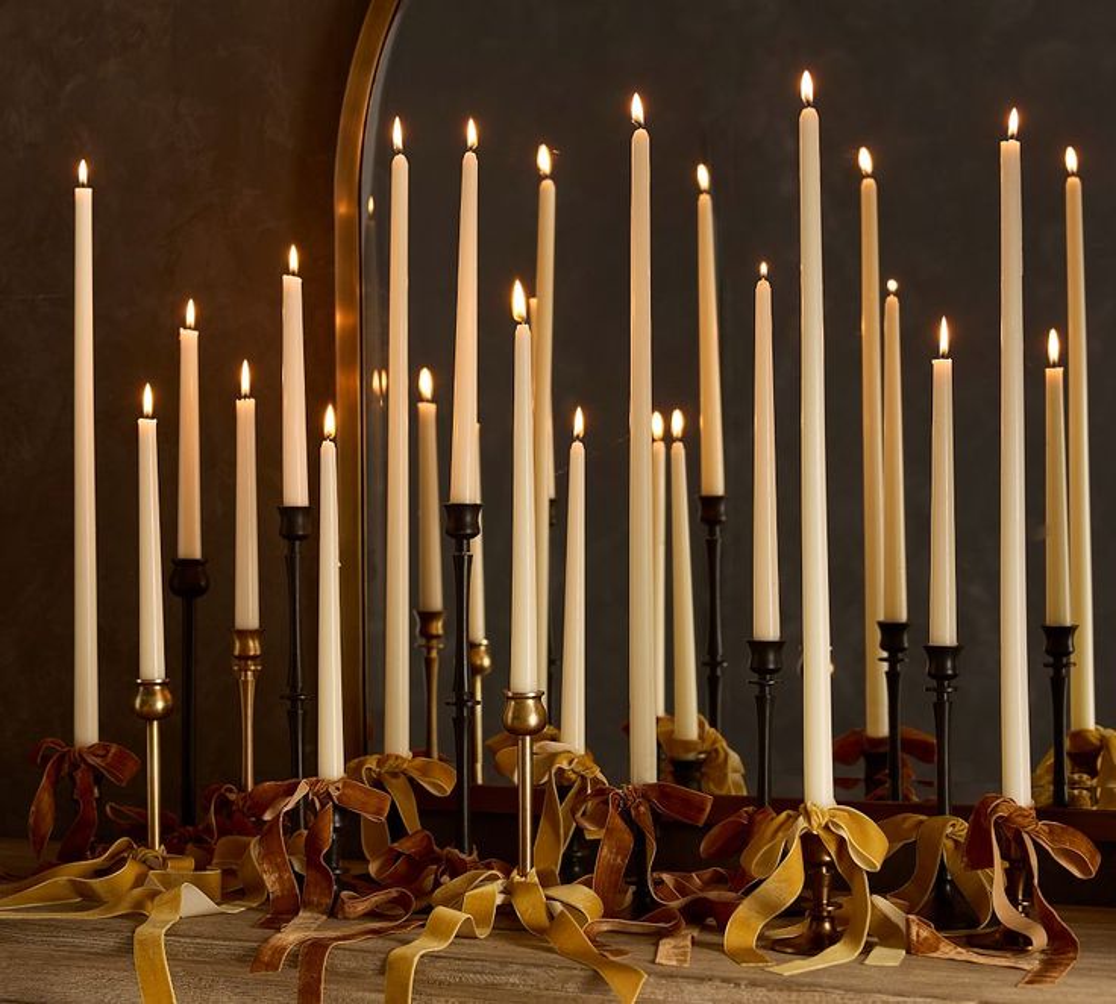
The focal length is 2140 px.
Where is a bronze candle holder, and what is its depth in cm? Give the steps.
Location: (153, 715)
Endpoints: (152, 680), (153, 850)
Apparent span = √((153 − 152)² + (850 − 680)²) = 170 px
True span ≈ 12.8 cm
Distance from the camera = focal length × true span / apparent span = 2140 × 12.8 / 170 = 161.1 cm
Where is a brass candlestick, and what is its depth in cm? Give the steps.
Location: (525, 781)
Endpoints: (523, 692), (525, 877)
Apparent span = √((525 − 523)² + (877 − 692)²) = 185 px
True span ≈ 12.6 cm
Distance from the camera = focal length × true span / apparent span = 2140 × 12.6 / 185 = 145.8 cm
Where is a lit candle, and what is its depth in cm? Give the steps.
Location: (811, 467)
Endpoints: (805, 73), (818, 801)
Apparent span = √((818 − 805)² + (801 − 73)²) = 728 px
True span ≈ 48.9 cm
Distance from the camera = focal length × true span / apparent span = 2140 × 48.9 / 728 = 143.7 cm
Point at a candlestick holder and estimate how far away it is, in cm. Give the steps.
Location: (461, 666)
Endpoints: (461, 502), (464, 851)
Apparent span = √((464 − 461)² + (851 − 502)²) = 349 px
True span ≈ 25.3 cm
Distance from the camera = focal length × true span / apparent span = 2140 × 25.3 / 349 = 155.1 cm
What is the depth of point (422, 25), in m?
1.755
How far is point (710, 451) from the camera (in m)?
1.658
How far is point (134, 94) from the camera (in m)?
1.859
